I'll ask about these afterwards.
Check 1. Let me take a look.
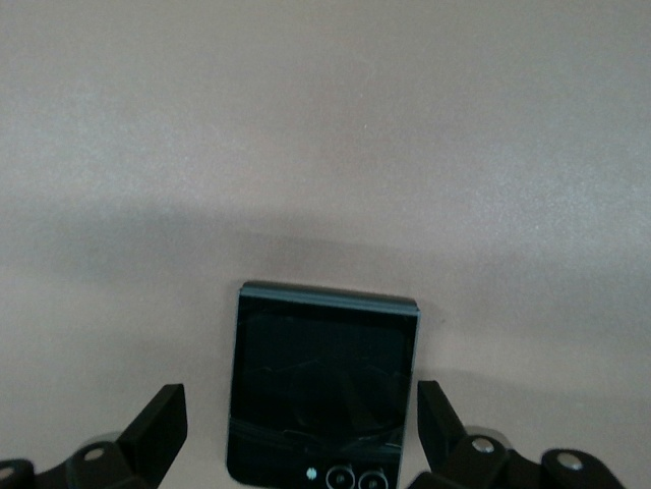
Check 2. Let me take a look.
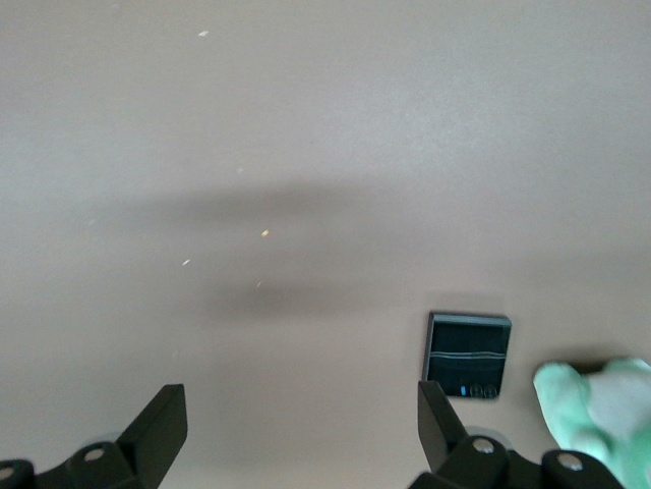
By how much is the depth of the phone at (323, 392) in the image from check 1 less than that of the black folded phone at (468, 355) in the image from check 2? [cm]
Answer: 21.4 cm
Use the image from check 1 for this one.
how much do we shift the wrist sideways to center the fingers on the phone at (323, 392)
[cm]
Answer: 0.9 cm right
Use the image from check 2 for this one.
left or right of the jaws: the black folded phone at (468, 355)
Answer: right
